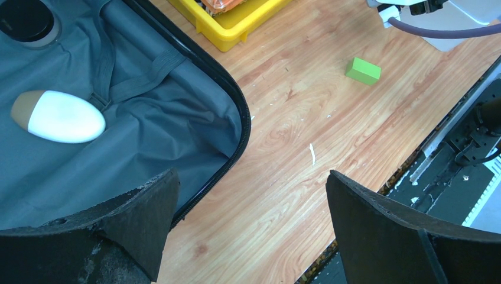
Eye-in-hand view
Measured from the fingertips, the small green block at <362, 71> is 35.2 centimeters away.
